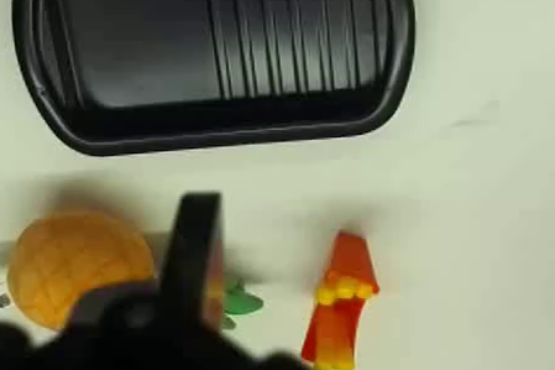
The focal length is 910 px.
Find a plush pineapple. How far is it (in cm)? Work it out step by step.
Location: (77, 265)
Opposite edges: (9, 295), (135, 225)
Size in pixels = √((135 - 9)² + (295 - 225)²) = 144 px
Physical size ≈ 9.6 cm
Depth = focal length · physical size / size in pixels = 910 · 9.6 / 144 = 60.7 cm
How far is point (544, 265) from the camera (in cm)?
65.8
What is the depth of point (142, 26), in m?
0.60
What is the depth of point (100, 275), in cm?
60.7
